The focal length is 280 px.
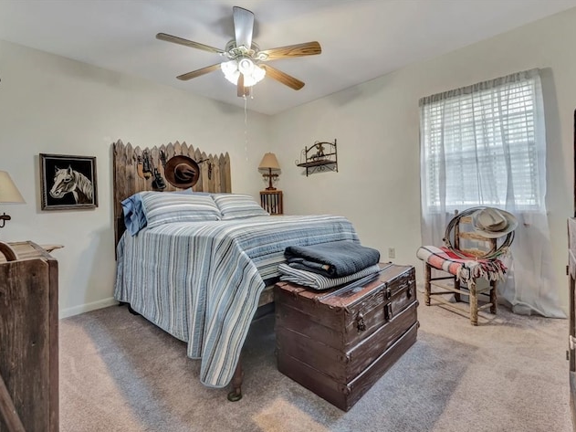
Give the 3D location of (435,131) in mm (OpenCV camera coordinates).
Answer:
(1461, -828, 2723)

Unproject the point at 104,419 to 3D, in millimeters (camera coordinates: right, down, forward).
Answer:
(-852, 947, 1283)

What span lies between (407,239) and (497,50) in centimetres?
188

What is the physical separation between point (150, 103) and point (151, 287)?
210 centimetres

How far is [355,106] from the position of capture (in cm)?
338

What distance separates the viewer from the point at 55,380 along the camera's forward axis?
639 mm

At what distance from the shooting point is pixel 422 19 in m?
2.16

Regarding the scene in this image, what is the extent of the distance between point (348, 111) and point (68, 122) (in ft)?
9.71

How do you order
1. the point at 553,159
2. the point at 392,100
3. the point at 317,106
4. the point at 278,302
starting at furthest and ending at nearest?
1. the point at 317,106
2. the point at 392,100
3. the point at 553,159
4. the point at 278,302

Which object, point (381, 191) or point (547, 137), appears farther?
point (381, 191)

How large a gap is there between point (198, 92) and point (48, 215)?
6.83ft

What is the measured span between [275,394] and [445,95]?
2.87 meters

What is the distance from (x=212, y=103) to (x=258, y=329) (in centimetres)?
289

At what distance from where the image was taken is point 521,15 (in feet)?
7.07

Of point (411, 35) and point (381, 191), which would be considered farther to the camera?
point (381, 191)

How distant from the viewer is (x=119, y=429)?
122 cm

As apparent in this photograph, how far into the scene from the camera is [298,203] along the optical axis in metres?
4.14

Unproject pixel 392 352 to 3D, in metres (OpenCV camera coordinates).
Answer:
(0.61, 0.79, 1.60)

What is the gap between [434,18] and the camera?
2.15m

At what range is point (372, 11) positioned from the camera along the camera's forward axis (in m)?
2.04

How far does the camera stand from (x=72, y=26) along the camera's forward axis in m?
2.11

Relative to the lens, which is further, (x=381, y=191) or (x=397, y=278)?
(x=381, y=191)

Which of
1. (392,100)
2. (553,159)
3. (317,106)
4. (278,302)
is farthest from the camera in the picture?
(317,106)
